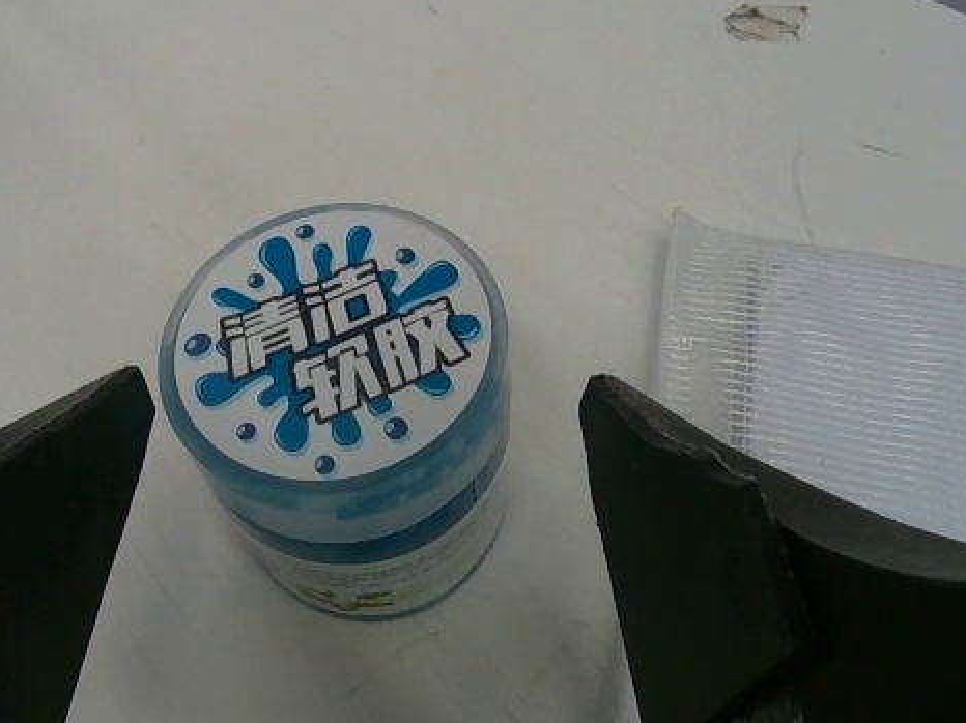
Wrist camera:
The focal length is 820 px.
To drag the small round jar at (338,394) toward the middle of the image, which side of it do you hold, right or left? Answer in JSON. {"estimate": "right"}
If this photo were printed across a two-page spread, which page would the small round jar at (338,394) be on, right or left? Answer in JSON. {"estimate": "left"}
